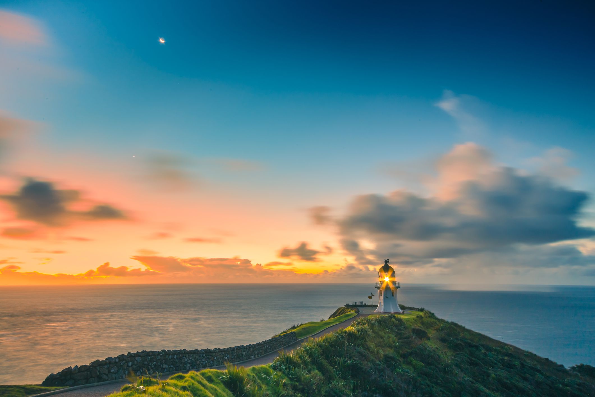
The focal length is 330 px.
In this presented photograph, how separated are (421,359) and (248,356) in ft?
44.4

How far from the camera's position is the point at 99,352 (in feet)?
153

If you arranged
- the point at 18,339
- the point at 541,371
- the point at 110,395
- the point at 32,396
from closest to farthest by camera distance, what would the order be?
the point at 110,395 < the point at 32,396 < the point at 541,371 < the point at 18,339

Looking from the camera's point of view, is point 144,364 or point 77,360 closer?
point 144,364

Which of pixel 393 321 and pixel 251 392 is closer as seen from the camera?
pixel 251 392

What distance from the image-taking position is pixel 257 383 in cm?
1370

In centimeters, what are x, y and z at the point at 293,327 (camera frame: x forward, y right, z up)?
(4141, -53, -1633)

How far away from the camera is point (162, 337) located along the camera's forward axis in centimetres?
5872

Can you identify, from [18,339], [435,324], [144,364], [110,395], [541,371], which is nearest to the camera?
[110,395]

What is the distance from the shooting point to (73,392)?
40.2 ft

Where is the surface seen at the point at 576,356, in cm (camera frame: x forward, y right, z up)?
(5475, 4657, -2643)

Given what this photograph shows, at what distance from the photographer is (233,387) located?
1277 cm

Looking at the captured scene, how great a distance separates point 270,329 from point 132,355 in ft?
189

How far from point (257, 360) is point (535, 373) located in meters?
26.8

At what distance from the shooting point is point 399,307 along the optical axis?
2073 inches

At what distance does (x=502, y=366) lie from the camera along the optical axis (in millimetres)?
29219

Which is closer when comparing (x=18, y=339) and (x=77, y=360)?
(x=77, y=360)

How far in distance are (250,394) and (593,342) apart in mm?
86988

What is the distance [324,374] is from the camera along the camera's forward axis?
18359mm

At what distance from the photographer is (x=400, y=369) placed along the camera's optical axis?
73.4 ft

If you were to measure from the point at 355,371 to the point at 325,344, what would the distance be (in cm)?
252

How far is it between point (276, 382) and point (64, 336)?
68023mm

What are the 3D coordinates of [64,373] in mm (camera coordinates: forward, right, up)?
(13273, -9426, -7078)
